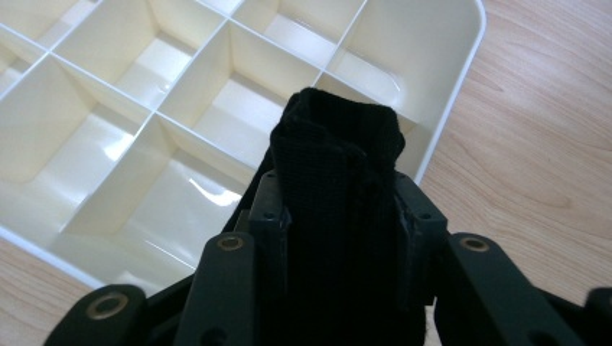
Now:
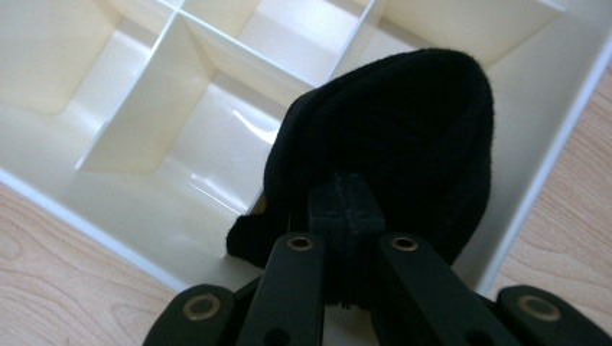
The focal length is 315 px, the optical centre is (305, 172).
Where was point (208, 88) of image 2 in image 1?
[169, 163]
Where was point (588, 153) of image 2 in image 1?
[458, 211]
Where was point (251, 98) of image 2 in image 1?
[206, 171]
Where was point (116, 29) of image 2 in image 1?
[91, 113]
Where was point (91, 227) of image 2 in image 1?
[87, 275]
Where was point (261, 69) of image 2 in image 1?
[217, 153]
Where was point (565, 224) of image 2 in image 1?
hidden
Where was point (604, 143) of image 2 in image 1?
[467, 204]
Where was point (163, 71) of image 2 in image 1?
[138, 153]
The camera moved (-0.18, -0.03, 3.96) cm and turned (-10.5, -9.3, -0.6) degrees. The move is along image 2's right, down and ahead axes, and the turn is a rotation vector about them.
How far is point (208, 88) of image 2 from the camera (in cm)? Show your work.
Same point in image 1: (169, 163)
Lens distortion: small
Corrected for the turn = (169, 163) rotated by (10.5, 9.3, 0.6) degrees = (224, 105)
Parallax in y = 105 - 88 = 17 px
Pixels from centre = 105 - 172 = -67 px
Depth = (focal length * move down - pixels from centre * move ahead) / parallax = (315 * (-0.03) - (-67) * 3.96) / 17 = (-9.45 - (-265.32)) / 17 = 255.87 / 17 = 15.1 cm
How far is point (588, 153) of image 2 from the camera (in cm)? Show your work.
Same point in image 1: (458, 211)
Lens distortion: small
Corrected for the turn = (458, 211) rotated by (10.5, 9.3, 0.6) degrees = (526, 156)
Parallax in x = 526 - 588 = -62 px
Pixels from centre = 526 - 305 = 221 px
Depth = (focal length * move right - pixels from centre * move ahead) / parallax = (315 * (-0.18) - 221 * 3.96) / (-62) = (-56.7 - 875.16) / (-62) = -931.86 / (-62) = 15.0 cm
